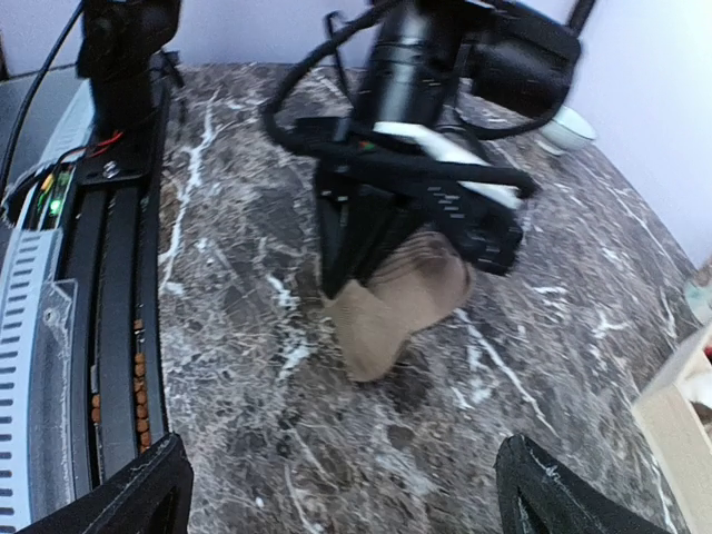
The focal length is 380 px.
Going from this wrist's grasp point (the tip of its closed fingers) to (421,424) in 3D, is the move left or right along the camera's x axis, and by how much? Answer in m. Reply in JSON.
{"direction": "right", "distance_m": 0.045}

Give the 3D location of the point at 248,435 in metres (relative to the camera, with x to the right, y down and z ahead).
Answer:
(-0.053, 0.092, 0.190)

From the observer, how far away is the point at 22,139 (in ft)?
0.948

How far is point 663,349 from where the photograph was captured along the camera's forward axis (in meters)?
0.300

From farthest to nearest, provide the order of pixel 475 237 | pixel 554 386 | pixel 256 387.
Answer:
pixel 554 386, pixel 256 387, pixel 475 237

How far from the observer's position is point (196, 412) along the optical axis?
19.1 centimetres

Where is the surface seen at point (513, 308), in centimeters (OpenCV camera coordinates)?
(13.6, 3.3, 28.9)

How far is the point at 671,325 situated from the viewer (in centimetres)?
32.7

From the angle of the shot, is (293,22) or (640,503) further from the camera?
(293,22)

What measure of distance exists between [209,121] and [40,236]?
0.677 feet

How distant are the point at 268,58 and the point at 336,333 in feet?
1.574

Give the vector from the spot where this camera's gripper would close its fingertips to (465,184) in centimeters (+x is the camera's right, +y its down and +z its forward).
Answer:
(4.9, -8.7, 5.7)

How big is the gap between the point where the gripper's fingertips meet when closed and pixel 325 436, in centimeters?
11.5

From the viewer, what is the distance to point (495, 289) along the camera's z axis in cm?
29.7

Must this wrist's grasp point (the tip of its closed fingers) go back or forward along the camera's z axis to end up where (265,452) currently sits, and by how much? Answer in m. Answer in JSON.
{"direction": "forward", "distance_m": 0.093}

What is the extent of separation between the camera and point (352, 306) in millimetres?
230

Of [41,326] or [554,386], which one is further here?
[554,386]

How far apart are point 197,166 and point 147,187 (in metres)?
0.049

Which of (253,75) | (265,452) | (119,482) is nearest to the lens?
(119,482)

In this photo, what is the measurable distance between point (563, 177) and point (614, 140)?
26.6 centimetres

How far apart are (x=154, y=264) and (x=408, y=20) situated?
22.8 cm

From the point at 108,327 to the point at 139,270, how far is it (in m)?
0.049

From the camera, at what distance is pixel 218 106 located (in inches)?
15.12

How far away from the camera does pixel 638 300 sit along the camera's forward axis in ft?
1.107

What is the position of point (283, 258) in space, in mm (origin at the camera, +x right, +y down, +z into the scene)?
(-45, -6, 271)

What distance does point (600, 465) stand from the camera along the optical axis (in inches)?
8.35

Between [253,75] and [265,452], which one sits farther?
[253,75]
